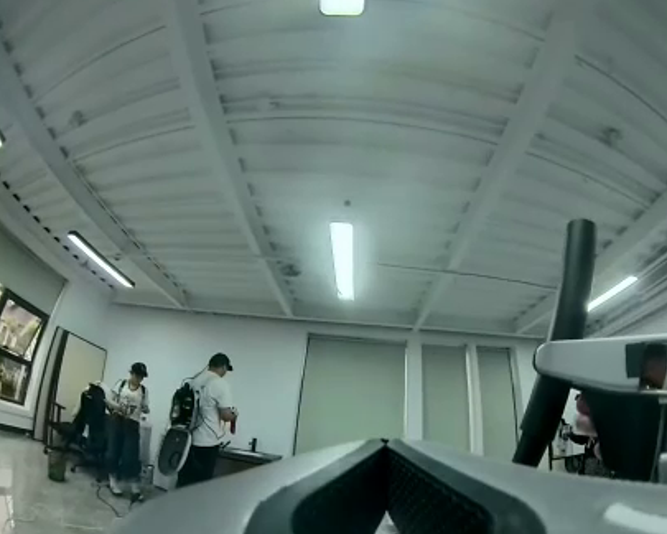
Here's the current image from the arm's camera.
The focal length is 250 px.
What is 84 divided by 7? 84 divided by 7 is 12.
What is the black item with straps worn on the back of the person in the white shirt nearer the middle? A backpack
please estimate depth for pixel (326, 246)
Give it in m. Tell me briefly. The camera is 2.83 m from pixel (326, 246).
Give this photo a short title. Wide-angle view of a bright workspace
Check the photo: how much farther is pixel (317, 295) than pixel (537, 279) in m? Tell me briefly. It's 1.22 m farther away.
Pixel (261, 211) to the point at (572, 330), how far in m? Tell me briefly. The distance is about 2.63 m.
Is the point at (572, 330) less than 0.3 m away from where the picture was taken? (yes/no) Yes.
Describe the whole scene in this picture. A low, wide-angle view looks up at a white ceiling with beams and bright rectangular lights. Two people in dark caps stand at the lower left near a chair, and pale covered panels line the far wall. Parts of grey and black equipment fill the bottom and right of the view.
